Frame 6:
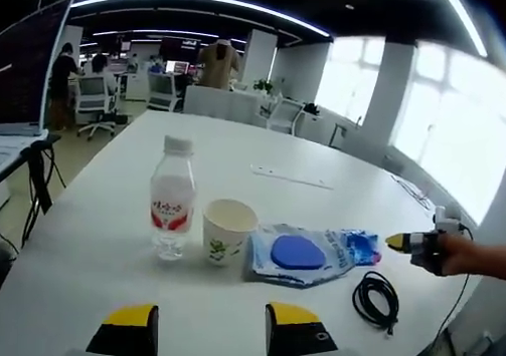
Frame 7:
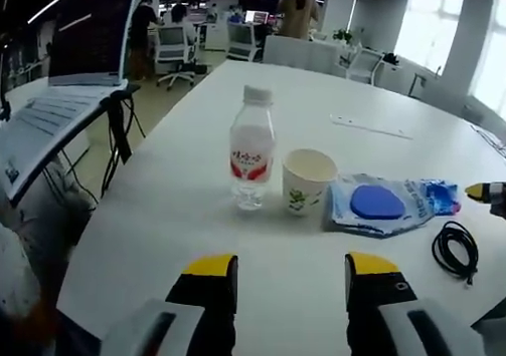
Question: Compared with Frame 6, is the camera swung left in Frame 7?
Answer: Yes.

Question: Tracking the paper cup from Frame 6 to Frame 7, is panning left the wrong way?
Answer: Yes.

